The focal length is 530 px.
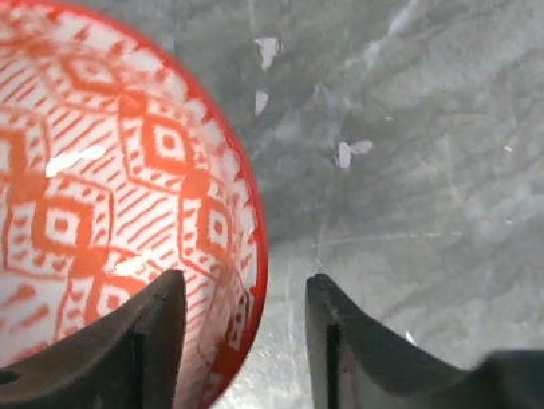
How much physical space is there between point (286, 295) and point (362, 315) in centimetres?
7.5

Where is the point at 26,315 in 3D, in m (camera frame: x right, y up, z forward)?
(-0.077, -0.035, 0.163)

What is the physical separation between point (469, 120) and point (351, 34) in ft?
0.147

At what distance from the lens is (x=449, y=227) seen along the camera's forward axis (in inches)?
6.68

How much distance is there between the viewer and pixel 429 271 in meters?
0.173

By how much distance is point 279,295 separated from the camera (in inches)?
7.11

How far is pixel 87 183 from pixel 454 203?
11.6cm

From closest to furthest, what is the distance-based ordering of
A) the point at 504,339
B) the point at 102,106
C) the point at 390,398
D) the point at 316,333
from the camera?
1. the point at 390,398
2. the point at 316,333
3. the point at 102,106
4. the point at 504,339

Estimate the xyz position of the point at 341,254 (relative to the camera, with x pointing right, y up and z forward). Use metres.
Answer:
(0.023, -0.017, 0.175)

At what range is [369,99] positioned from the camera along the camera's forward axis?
0.543 feet

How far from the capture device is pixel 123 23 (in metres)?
0.171

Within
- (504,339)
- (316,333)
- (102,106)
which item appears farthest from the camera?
(504,339)

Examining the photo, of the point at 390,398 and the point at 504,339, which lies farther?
the point at 504,339

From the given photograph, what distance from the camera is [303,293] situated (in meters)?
0.179

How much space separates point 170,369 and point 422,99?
108 millimetres

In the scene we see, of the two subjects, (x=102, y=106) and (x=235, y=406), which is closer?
(x=102, y=106)

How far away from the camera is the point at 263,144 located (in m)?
0.172

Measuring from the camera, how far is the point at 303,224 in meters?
0.175

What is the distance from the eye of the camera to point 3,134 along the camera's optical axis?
0.151 metres

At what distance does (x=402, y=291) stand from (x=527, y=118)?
0.066 metres

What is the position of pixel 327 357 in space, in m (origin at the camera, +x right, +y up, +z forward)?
(0.012, -0.032, 0.109)

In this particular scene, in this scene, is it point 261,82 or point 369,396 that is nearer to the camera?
point 369,396

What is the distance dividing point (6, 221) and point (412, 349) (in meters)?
0.128
